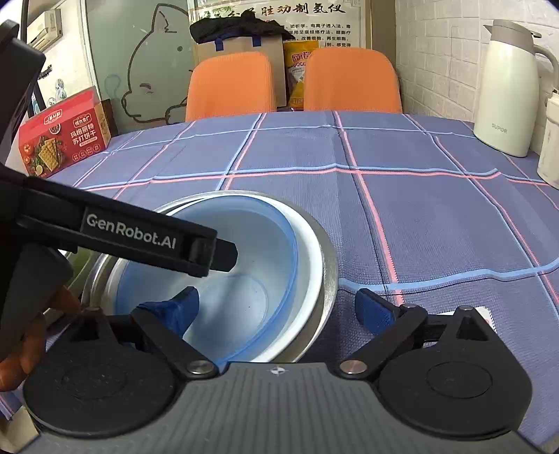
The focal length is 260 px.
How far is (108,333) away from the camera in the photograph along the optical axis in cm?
6.2

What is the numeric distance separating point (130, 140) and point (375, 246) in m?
0.559

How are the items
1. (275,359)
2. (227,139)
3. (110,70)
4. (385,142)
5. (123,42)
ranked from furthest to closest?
1. (110,70)
2. (123,42)
3. (227,139)
4. (385,142)
5. (275,359)

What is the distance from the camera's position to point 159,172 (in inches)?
13.06

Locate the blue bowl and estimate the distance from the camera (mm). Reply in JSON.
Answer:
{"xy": [224, 279], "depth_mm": 156}

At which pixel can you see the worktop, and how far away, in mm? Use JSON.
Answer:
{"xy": [419, 217], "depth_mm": 212}

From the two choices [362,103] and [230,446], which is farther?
[362,103]

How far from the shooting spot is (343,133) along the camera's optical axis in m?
0.381

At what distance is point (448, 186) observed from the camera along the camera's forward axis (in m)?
0.248

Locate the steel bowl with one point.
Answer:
[325, 265]

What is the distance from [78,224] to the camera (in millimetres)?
71

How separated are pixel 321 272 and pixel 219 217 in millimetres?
76

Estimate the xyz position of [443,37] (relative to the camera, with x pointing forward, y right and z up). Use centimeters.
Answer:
(57.3, 55.4, 65.2)

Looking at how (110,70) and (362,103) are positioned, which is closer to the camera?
(362,103)

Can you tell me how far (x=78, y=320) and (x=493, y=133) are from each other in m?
0.564

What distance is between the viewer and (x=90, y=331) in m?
0.067

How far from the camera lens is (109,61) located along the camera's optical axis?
118.5 centimetres

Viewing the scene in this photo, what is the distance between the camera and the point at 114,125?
4.701 ft

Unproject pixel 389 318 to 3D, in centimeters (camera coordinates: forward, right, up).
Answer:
(9.2, 4.3, -3.6)
